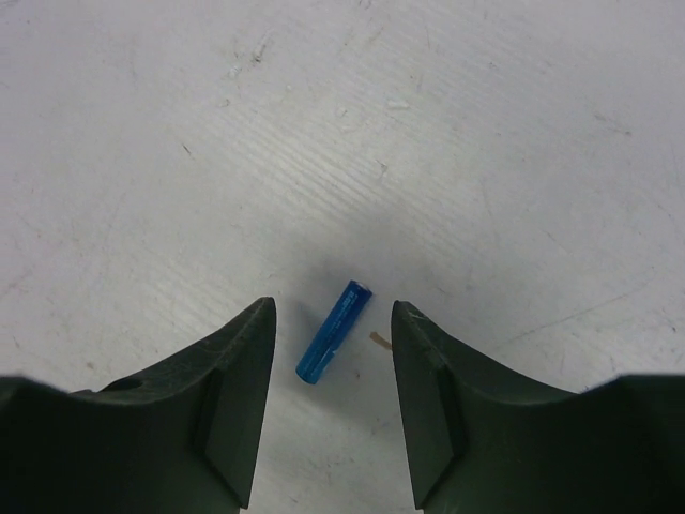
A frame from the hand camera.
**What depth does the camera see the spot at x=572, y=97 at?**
Approx. 16.2cm.

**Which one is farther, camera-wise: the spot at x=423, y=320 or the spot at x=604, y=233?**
The spot at x=604, y=233.

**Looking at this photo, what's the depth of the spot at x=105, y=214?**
Approx. 17.3cm.

